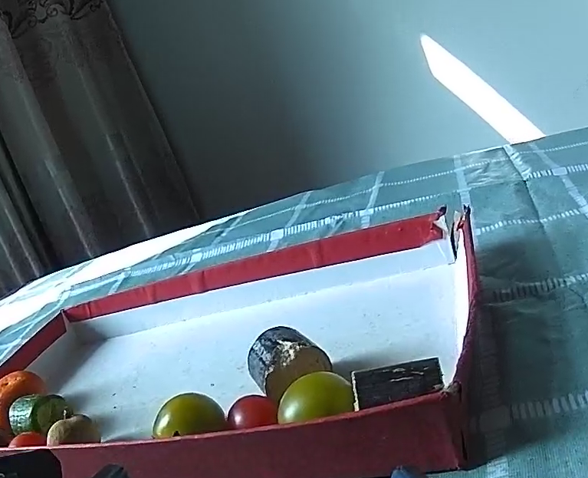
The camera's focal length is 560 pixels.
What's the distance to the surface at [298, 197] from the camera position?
0.69 m
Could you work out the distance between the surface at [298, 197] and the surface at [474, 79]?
0.58 m
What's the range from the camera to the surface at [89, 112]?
1.30 m
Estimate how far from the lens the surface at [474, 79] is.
1.07 m
